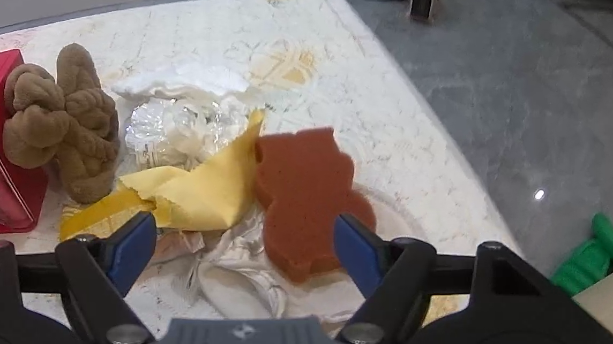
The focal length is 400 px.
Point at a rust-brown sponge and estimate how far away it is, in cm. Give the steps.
Location: (305, 177)
Endpoints: (266, 211), (362, 196)
Span in the image = sqrt((362 - 266)**2 + (211 - 196)**2) = 97 px
Real span ~ 6.5 cm
Distance from the camera = focal length * real span / span in the image = 400 * 6.5 / 97 = 26.8 cm
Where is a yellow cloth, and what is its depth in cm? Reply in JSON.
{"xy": [212, 197], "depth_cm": 27.0}
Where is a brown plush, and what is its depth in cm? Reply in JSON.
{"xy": [66, 119], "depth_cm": 28.4}
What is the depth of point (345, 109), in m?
0.400
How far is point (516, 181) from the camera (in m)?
0.803
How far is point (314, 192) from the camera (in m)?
0.265
